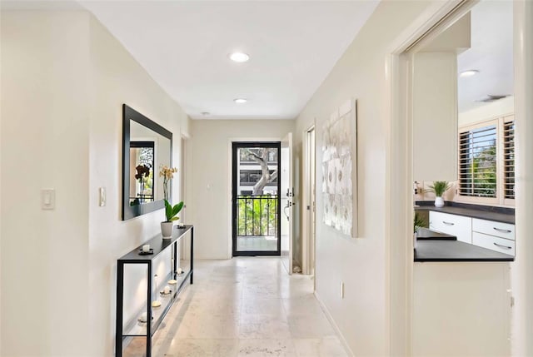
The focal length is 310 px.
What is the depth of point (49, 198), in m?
1.887
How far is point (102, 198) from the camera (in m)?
2.043
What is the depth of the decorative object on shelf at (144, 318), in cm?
240.4
